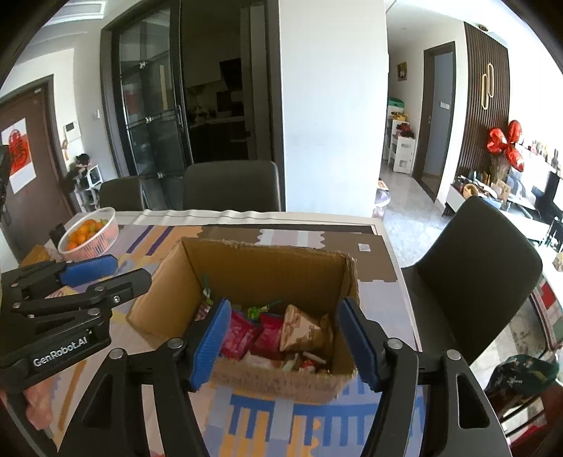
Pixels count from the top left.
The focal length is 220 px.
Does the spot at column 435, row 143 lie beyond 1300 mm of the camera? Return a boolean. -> True
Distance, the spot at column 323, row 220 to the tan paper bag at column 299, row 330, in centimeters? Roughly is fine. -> 37
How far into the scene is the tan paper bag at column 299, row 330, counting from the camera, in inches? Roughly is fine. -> 11
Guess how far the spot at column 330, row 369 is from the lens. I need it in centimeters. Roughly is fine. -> 26
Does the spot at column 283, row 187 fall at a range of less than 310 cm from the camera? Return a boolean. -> True
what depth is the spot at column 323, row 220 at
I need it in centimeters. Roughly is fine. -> 59
